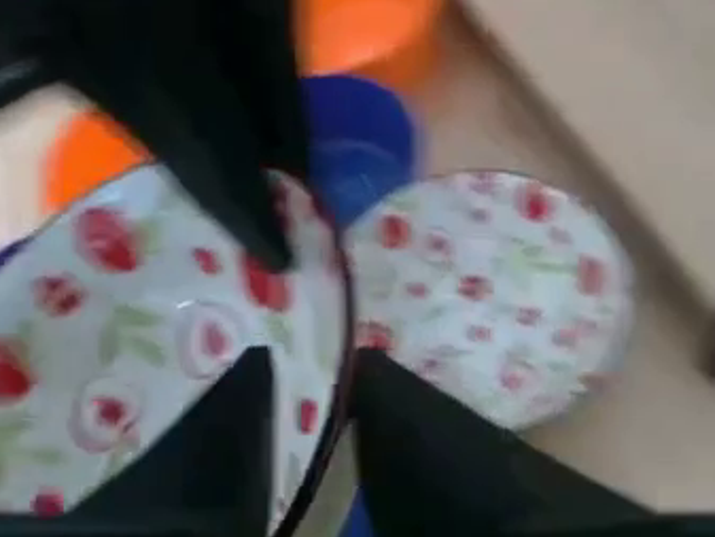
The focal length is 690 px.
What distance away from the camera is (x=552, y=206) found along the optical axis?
0.303 metres

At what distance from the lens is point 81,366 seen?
14.4 cm

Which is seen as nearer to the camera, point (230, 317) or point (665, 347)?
point (230, 317)

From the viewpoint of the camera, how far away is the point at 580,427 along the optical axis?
308 millimetres

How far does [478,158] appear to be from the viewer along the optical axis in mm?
392

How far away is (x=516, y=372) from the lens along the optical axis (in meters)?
0.318

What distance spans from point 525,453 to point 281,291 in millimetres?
78

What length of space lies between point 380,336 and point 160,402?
0.166 m

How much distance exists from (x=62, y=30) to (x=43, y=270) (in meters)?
0.062

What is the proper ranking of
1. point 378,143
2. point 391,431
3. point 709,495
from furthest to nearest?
point 378,143 → point 709,495 → point 391,431

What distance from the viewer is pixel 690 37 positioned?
34.1 cm

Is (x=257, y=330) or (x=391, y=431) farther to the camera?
(x=257, y=330)

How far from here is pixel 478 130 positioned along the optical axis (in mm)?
402

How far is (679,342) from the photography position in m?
0.317

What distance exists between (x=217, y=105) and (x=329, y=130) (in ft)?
0.953

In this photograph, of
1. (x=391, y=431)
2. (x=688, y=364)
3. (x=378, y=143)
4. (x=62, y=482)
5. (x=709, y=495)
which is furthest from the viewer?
(x=378, y=143)

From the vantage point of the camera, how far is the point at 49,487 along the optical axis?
137 millimetres

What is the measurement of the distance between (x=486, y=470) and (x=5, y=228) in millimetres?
481

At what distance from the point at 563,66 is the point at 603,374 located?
0.150 meters

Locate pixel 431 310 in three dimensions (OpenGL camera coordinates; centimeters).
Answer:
(3.3, -1.9, -32.6)

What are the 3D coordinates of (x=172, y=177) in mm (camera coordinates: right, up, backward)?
(-35, 17, -125)

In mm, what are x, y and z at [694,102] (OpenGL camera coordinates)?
(145, 72, -323)
